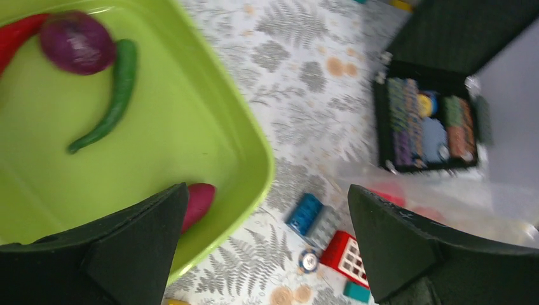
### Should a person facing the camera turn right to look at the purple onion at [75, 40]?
yes

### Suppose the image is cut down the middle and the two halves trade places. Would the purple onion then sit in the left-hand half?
no

